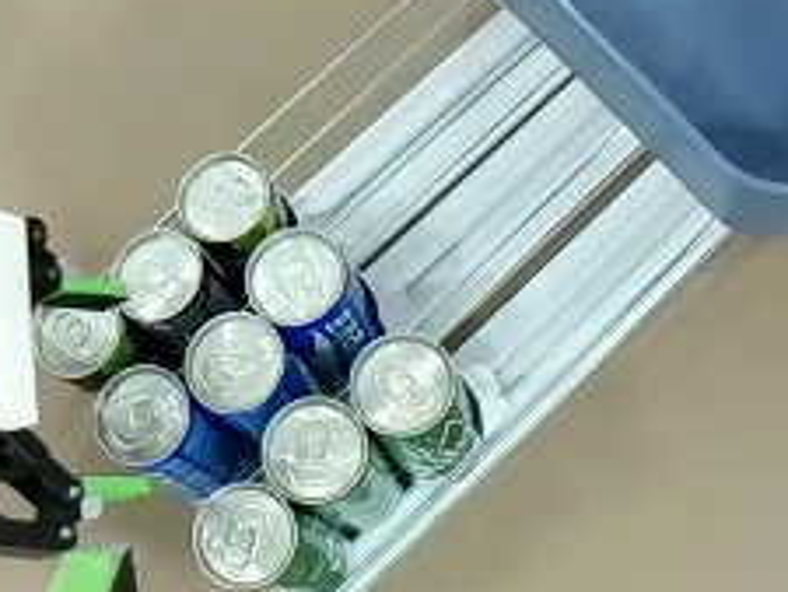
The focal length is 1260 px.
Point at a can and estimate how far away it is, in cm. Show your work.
Pixel: (257, 541)
Endpoints: (259, 591), (282, 499)
Apparent span = √((282 − 259)² + (591 − 499)²) = 95 px
True span ≈ 4.5 cm
Depth = focal length × true span ÷ apparent span = 1260 × 4.5 ÷ 95 = 59.7 cm
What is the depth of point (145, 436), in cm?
60.4
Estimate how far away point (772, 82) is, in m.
0.569
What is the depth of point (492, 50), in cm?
80.9
